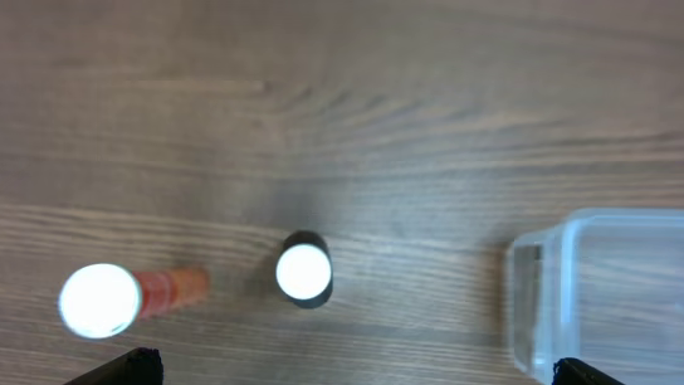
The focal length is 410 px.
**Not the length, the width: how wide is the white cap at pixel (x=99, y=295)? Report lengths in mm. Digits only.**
36

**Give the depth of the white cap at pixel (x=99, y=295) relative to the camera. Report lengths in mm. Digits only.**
188

